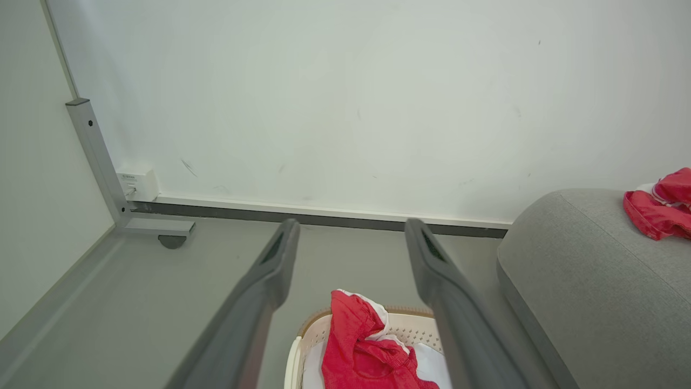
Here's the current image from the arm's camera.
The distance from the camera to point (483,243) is 36 inches.
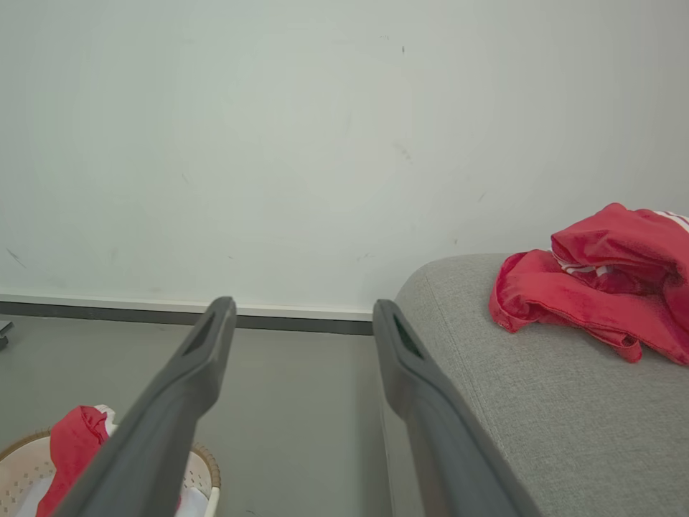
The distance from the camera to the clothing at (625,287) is 13 inches.
